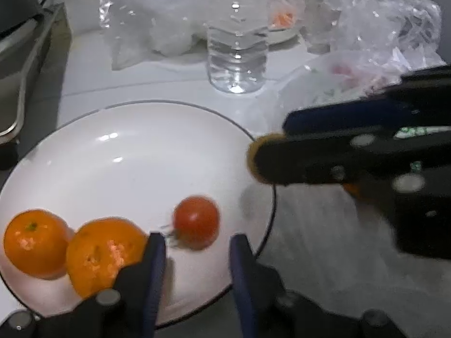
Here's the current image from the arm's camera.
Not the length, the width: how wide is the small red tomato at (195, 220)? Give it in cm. 2.6
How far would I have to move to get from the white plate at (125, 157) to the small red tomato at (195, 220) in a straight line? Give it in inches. 3.8
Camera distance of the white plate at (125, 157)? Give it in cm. 22.2
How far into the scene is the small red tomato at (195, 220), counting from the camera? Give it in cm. 15.1
